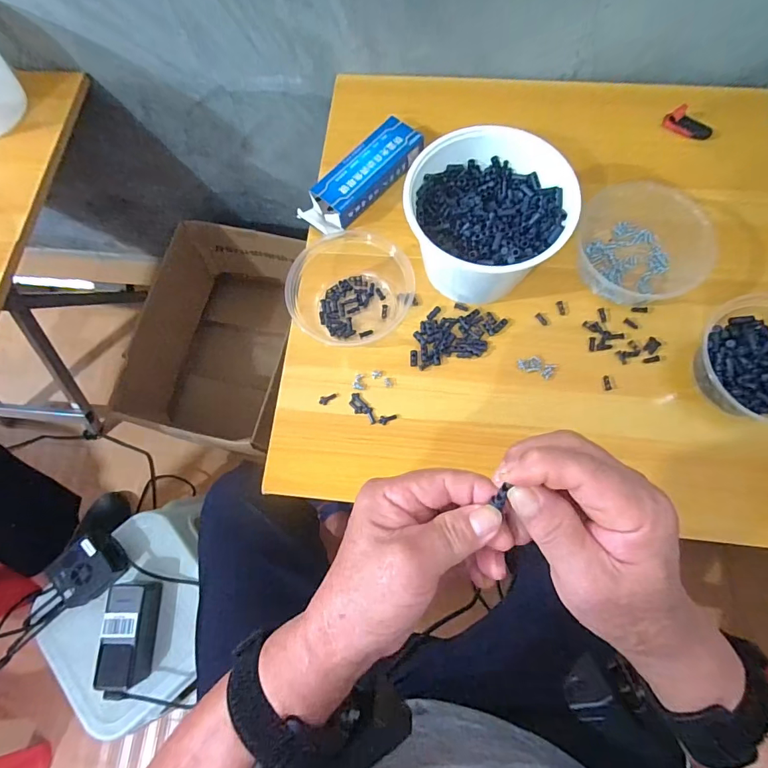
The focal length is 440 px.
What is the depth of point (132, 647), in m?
0.610
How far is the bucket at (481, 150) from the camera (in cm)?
47.9
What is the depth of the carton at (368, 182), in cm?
55.3
